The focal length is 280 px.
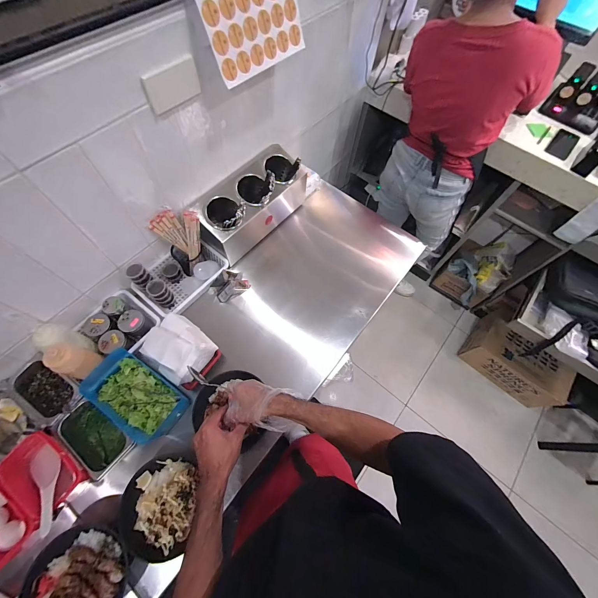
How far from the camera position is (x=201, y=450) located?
0.51 meters

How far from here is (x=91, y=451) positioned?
0.66 m

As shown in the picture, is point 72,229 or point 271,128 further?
point 271,128

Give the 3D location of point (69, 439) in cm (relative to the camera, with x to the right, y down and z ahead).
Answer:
(-53.3, 32.5, 64.1)

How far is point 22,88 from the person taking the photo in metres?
0.40

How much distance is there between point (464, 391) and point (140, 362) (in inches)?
65.68

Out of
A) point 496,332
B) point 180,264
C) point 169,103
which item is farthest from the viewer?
point 496,332

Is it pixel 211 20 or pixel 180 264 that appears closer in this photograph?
pixel 211 20

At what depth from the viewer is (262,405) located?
53.2 centimetres

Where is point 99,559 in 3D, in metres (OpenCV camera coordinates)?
(-0.397, 0.518, 0.550)

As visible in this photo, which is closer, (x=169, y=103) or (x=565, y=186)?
(x=169, y=103)

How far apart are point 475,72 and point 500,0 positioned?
0.477 feet

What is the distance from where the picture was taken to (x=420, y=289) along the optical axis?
183.9 centimetres

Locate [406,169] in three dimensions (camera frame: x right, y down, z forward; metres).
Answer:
(0.433, -0.522, 1.112)

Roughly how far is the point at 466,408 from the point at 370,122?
163.7cm

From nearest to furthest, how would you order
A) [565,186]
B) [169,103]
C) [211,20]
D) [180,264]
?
[211,20], [169,103], [180,264], [565,186]

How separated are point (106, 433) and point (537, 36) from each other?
4.720 feet

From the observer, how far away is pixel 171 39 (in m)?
0.52

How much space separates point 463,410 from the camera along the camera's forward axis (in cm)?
158.2

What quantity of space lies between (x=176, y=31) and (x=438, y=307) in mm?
1845

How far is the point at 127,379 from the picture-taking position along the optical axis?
2.233 ft

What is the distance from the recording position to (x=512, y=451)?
150.6 centimetres

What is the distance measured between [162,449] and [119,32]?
2.823ft
